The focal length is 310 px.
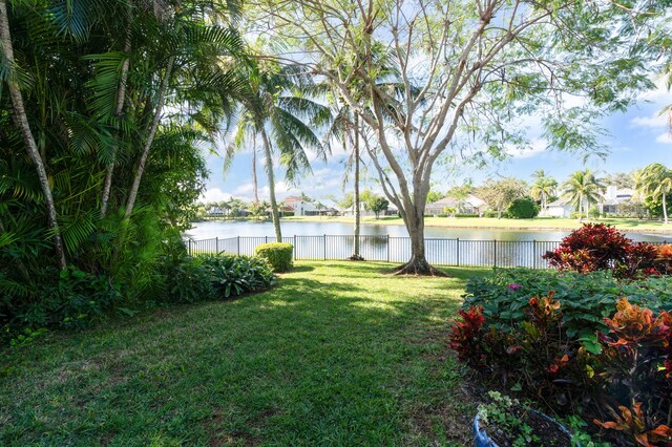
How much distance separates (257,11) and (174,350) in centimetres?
712

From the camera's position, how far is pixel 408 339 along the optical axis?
3.62 m

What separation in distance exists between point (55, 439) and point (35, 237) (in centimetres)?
272

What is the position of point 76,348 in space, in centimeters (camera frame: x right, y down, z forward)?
(-285, 137, 337)

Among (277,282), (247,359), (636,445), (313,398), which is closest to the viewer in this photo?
(636,445)

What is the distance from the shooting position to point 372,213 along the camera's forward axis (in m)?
64.8

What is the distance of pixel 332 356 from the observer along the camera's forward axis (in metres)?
3.14

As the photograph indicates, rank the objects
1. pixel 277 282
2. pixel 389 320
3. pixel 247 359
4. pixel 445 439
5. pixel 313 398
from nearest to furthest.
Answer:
pixel 445 439 < pixel 313 398 < pixel 247 359 < pixel 389 320 < pixel 277 282

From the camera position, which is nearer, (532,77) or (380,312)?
(380,312)

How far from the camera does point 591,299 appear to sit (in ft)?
6.70

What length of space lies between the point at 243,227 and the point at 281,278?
24091mm

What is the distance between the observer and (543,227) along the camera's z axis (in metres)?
31.5

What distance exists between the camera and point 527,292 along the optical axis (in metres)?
2.49

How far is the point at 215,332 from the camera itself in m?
3.88

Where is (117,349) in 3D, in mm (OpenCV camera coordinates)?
(-2388, 1380, 3359)

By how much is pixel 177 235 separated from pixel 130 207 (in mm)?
1163

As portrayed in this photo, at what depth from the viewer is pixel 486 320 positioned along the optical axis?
2582 millimetres

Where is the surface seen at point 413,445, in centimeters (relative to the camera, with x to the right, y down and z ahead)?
(49, 140, 194)

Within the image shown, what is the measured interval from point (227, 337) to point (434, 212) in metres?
64.3

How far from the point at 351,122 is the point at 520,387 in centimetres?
1014

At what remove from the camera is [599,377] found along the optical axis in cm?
178

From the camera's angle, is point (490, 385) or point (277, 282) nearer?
point (490, 385)

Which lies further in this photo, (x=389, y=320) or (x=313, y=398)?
(x=389, y=320)
